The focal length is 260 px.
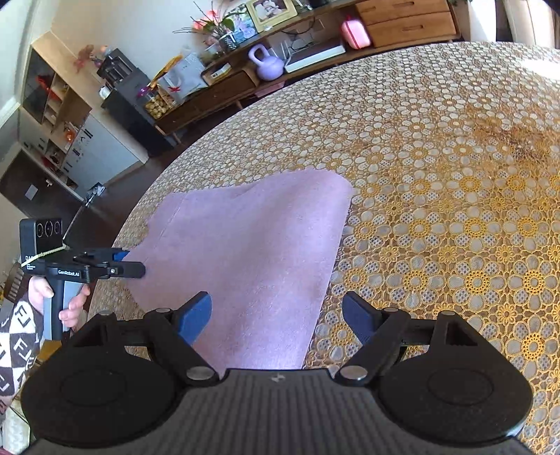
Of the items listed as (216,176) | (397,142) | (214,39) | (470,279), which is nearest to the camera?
(470,279)

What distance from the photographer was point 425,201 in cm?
20.0

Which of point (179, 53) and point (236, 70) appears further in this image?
point (179, 53)

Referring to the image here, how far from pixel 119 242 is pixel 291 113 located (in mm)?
457

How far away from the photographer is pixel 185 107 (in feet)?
5.92

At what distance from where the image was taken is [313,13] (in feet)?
3.49

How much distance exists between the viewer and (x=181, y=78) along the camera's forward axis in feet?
4.95

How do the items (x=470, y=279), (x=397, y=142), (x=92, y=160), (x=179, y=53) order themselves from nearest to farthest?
(x=470, y=279) < (x=397, y=142) < (x=179, y=53) < (x=92, y=160)

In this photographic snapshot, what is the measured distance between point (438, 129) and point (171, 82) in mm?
1873

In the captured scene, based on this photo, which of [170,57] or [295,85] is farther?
[170,57]

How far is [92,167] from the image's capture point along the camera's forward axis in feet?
9.79

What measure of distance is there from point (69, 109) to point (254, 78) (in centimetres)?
276.4

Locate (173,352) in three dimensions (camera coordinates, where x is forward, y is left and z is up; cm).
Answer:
(6.0, 2.8, -3.2)

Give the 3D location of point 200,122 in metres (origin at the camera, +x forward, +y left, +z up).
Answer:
(2.172, 0.701, 1.009)

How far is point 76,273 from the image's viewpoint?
235 mm

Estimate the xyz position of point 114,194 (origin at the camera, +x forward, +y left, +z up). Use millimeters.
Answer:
(2785, 2029, 468)

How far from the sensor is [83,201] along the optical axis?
394.3cm

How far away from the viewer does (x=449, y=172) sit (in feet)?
0.65

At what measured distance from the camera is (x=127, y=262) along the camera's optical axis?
0.28 meters

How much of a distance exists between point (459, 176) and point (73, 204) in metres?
5.61

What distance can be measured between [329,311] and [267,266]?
62 millimetres

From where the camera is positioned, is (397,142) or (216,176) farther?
(216,176)

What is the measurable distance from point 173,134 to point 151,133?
225 mm
